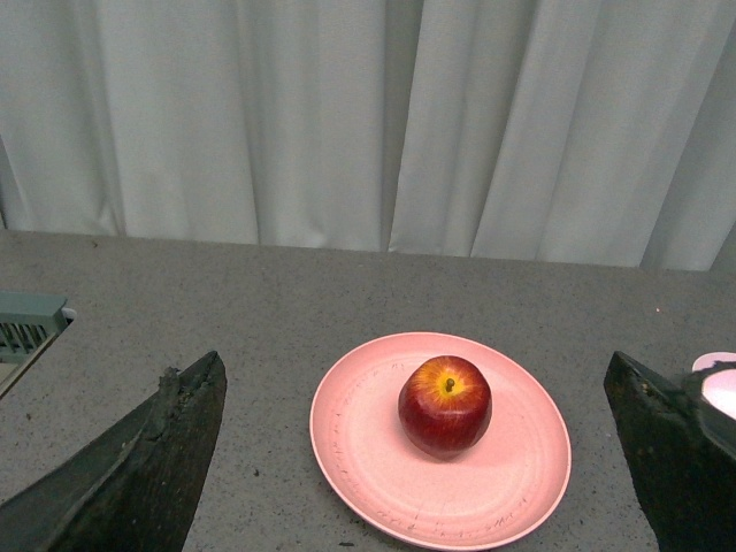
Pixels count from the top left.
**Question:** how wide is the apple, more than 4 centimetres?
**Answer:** yes

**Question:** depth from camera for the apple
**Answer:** ~36.9 centimetres

